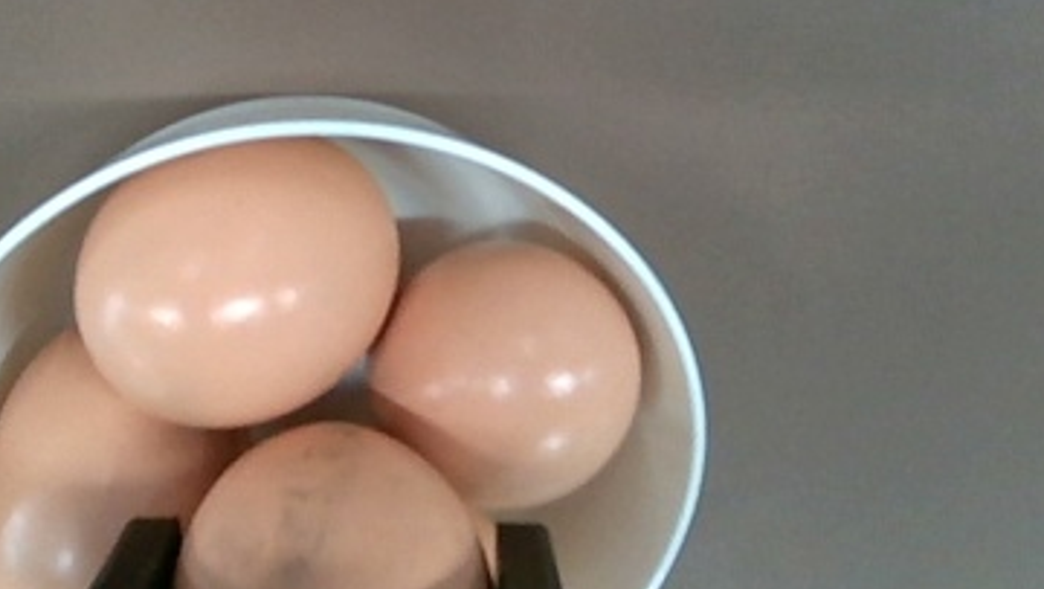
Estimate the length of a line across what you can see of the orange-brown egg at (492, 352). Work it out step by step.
Physical span ≈ 3.9 cm
Endpoints: (411, 281), (611, 457)
Apparent span = √((611 - 411)² + (457 - 281)²) = 266 px
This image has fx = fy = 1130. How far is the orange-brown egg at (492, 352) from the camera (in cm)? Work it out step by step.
Depth = focal length · physical span / apparent span = 1130 · 3.9 / 266 = 16.6 cm
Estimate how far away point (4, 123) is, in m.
0.18
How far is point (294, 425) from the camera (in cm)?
17.4
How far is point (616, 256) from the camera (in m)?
0.17
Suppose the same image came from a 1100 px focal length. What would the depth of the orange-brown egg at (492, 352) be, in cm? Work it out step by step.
Depth = focal length · physical span / apparent span = 1100 · 3.9 / 266 = 16.1 cm
